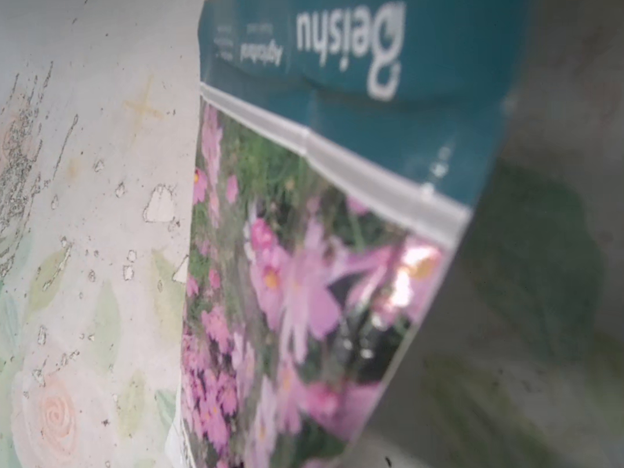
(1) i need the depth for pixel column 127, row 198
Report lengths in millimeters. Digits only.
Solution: 191
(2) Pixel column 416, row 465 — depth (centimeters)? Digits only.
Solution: 12.2
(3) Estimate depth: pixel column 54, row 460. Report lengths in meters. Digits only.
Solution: 0.210
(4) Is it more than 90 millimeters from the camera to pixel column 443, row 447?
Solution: yep
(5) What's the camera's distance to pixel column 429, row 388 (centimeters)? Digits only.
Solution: 12.2
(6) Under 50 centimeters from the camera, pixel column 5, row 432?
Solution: yep
